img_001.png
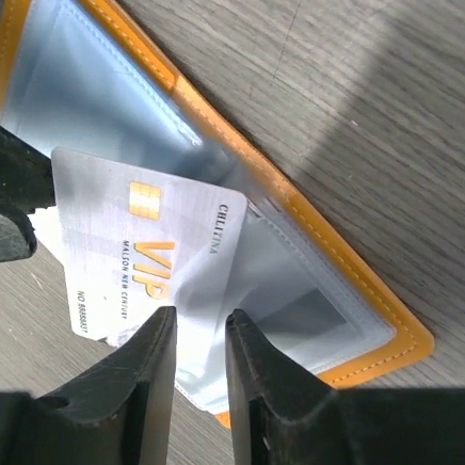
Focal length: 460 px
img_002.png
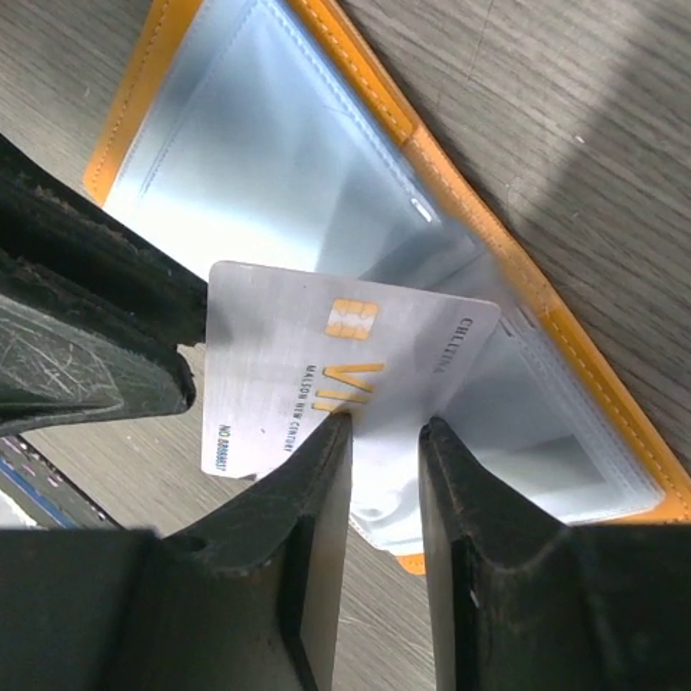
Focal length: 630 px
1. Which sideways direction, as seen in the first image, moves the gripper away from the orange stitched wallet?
Right.
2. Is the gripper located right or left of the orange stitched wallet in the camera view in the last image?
Right.
